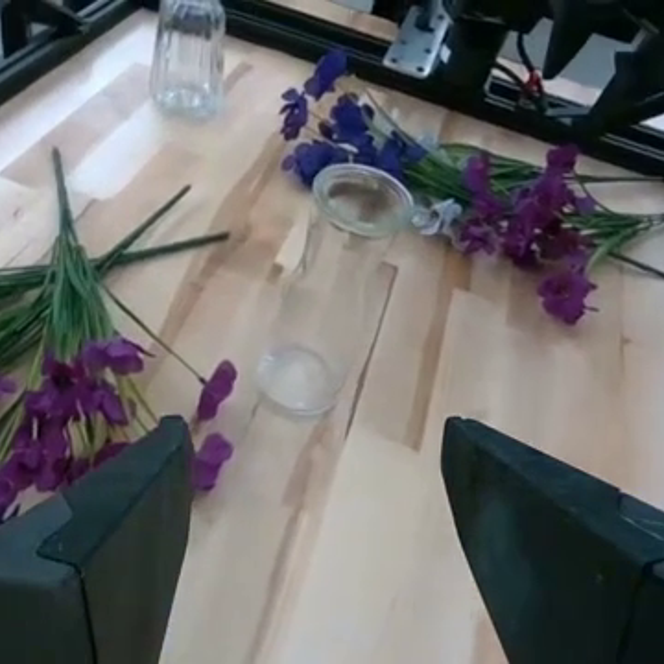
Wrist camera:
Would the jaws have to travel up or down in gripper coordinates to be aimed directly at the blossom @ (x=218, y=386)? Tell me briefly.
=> Move the gripper down.
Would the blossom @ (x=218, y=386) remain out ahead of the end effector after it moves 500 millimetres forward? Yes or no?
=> no
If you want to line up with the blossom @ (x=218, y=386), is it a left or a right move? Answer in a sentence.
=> Aligning the TCP with the blossom @ (x=218, y=386) requires a shift to the left.
